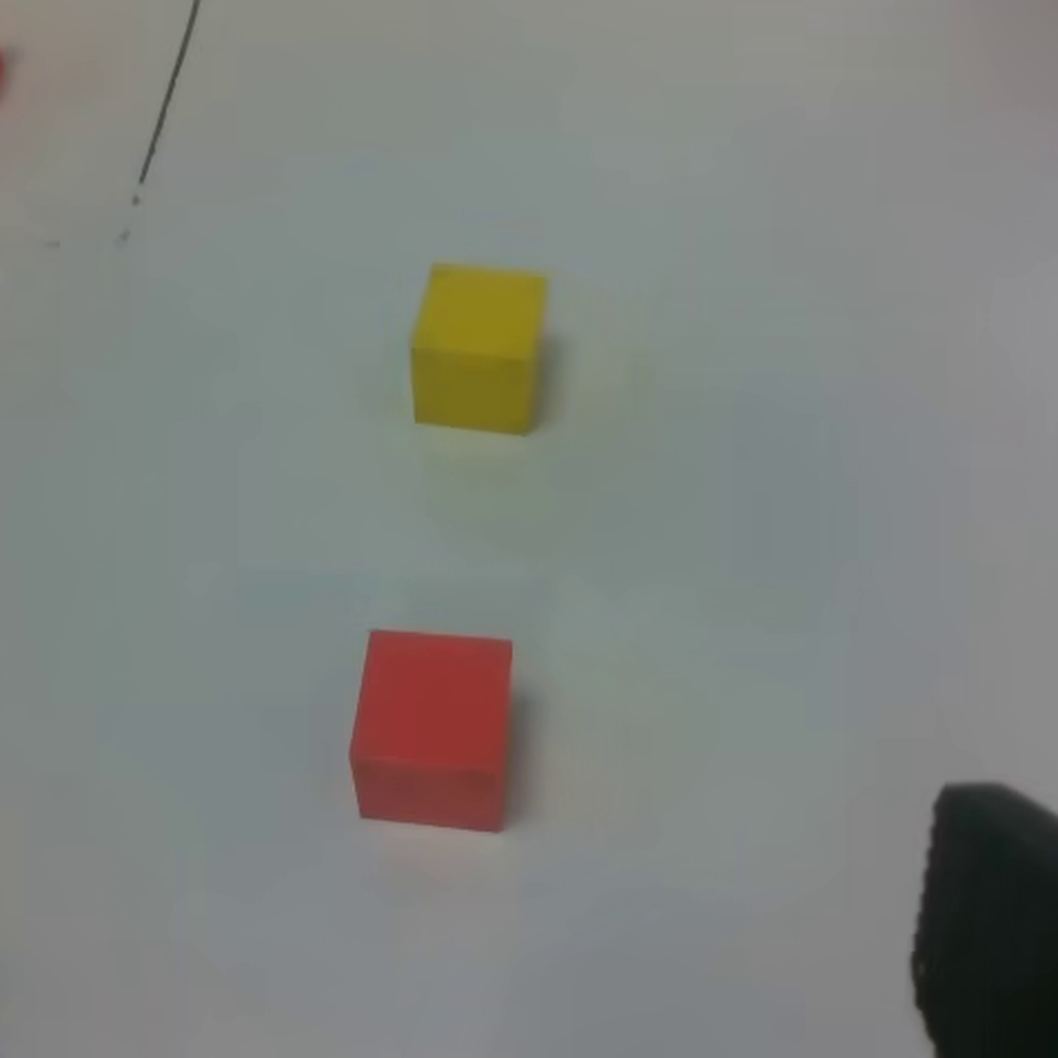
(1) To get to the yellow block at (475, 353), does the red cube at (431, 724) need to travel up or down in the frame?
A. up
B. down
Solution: A.
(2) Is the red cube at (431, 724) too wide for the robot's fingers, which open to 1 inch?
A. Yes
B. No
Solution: A.
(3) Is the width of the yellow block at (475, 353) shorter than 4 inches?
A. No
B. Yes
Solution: B.
